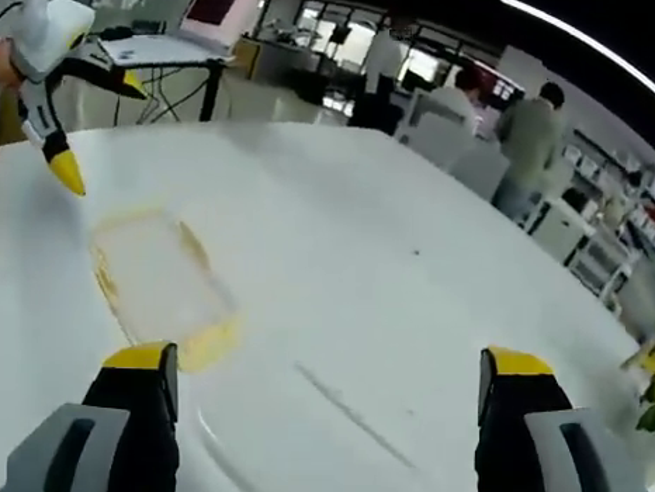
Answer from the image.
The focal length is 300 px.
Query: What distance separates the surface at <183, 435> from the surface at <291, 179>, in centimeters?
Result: 43.4 centimeters
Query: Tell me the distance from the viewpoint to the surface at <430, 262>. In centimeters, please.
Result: 46.6 centimeters
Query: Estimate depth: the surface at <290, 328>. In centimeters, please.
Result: 27.7 centimeters
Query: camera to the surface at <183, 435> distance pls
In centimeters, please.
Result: 16.3 centimeters
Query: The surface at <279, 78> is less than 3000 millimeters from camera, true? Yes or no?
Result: no
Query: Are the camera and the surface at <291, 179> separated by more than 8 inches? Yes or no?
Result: yes
